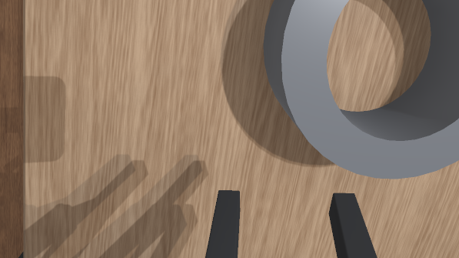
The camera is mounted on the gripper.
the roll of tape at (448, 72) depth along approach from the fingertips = 0.09 m
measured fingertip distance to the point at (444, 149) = 0.10 m
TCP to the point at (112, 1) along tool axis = 0.10 m
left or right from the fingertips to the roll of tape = right
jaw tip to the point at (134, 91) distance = 0.11 m
